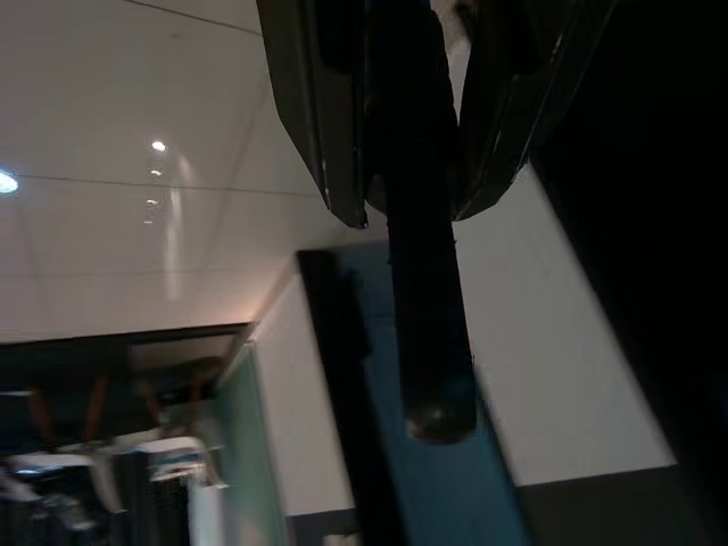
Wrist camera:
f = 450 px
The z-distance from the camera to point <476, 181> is 8.6 cm.
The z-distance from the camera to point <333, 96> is 6.6 cm.
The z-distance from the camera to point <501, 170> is 8.3 cm.
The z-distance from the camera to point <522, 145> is 7.8 cm.
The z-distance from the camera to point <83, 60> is 84.4 cm.
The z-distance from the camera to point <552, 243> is 76.3 cm.
